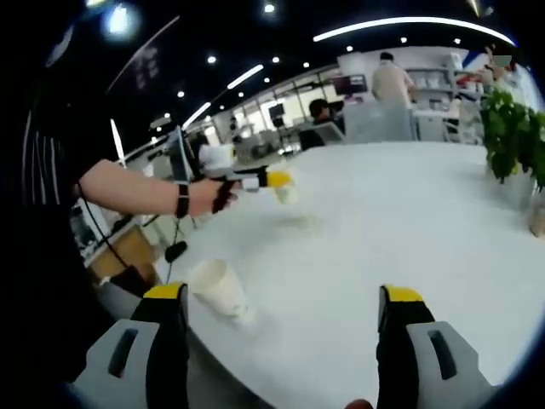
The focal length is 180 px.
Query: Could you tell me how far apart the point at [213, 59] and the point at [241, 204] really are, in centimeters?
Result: around 360.0 centimeters
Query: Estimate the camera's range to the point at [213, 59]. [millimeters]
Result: around 2483 millimeters
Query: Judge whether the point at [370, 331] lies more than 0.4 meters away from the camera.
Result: no
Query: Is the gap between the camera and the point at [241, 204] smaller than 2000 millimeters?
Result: yes
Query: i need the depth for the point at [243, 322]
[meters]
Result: around 0.261 meters
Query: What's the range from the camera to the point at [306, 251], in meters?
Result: around 0.378 meters
